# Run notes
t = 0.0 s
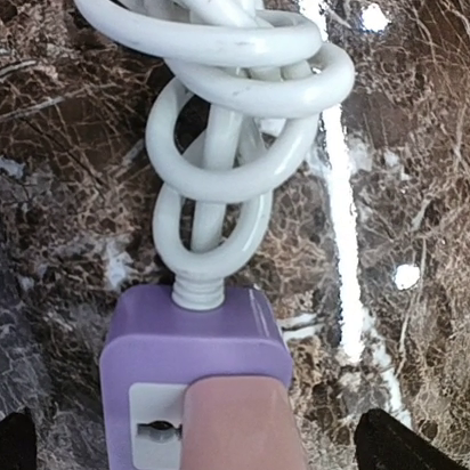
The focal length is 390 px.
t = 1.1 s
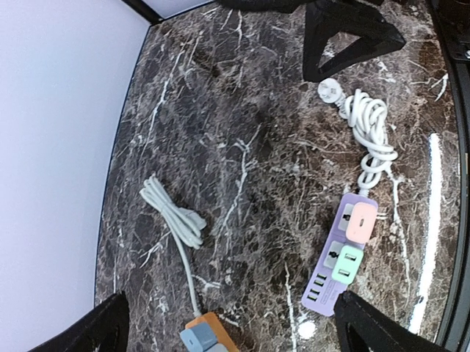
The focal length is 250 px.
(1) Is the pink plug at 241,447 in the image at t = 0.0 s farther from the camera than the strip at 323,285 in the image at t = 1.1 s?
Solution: no
